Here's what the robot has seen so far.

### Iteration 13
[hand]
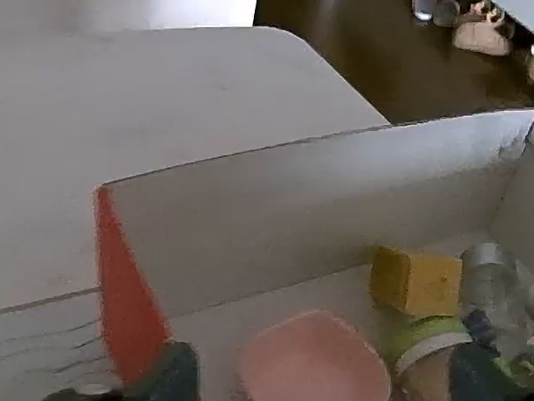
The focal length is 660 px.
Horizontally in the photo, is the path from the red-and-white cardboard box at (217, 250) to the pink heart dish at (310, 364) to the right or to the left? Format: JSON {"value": "right"}
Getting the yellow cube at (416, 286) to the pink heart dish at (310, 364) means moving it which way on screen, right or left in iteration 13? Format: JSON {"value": "left"}

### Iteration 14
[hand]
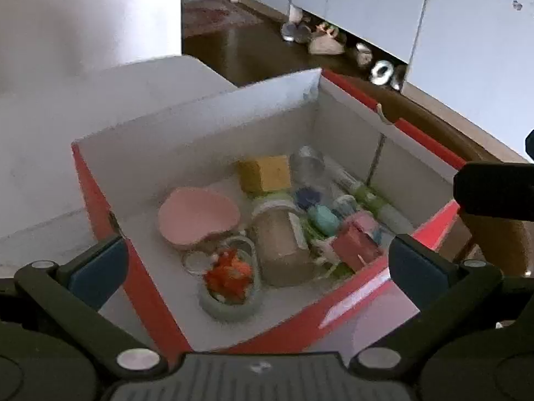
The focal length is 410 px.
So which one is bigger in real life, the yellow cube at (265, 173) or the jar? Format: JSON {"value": "jar"}
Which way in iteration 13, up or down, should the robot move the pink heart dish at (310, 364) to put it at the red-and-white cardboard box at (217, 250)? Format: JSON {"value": "up"}
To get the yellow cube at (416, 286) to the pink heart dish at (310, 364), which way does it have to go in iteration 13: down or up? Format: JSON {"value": "down"}
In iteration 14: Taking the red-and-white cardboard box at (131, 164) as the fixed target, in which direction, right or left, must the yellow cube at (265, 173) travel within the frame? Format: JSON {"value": "left"}
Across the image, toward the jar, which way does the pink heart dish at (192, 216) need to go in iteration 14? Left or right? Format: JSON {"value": "right"}
